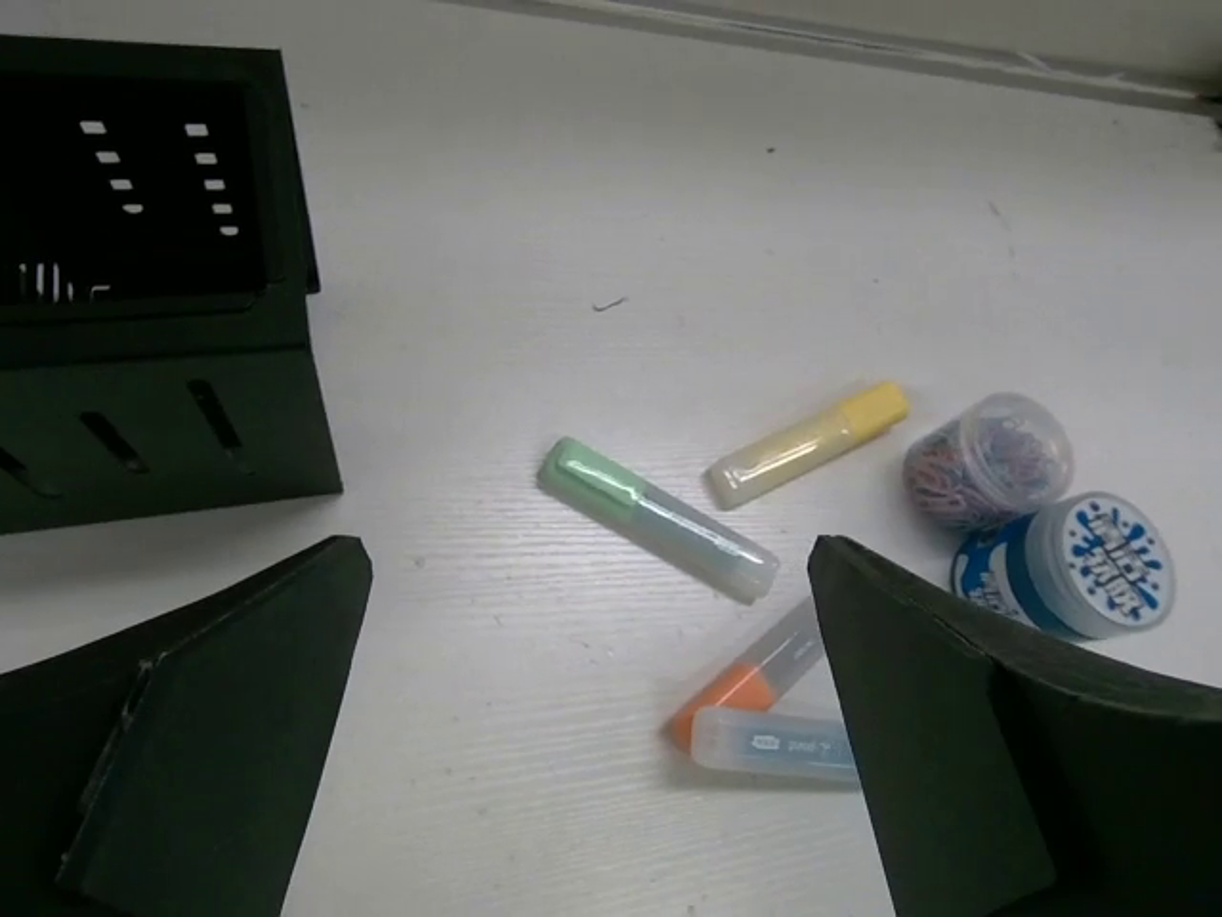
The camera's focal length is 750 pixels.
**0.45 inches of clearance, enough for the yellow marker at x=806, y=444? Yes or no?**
No.

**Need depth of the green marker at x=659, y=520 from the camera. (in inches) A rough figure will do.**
13 inches.

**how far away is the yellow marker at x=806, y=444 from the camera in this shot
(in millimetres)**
375 millimetres.

